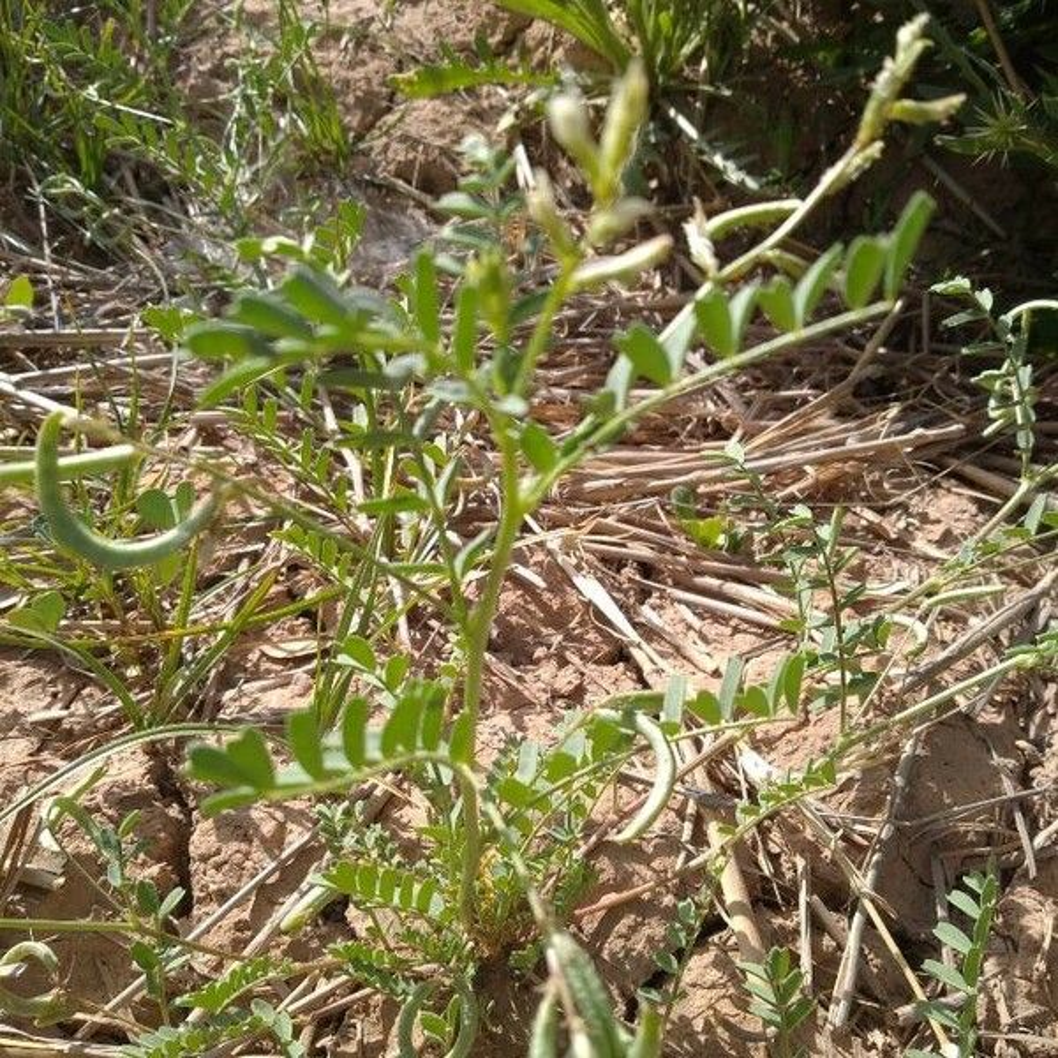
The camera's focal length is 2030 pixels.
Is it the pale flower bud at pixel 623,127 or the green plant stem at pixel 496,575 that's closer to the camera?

The pale flower bud.

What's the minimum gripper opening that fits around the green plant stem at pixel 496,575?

0.1 inches.

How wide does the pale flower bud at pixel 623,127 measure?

0.2 inches.

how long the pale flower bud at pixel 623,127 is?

0.9 inches.

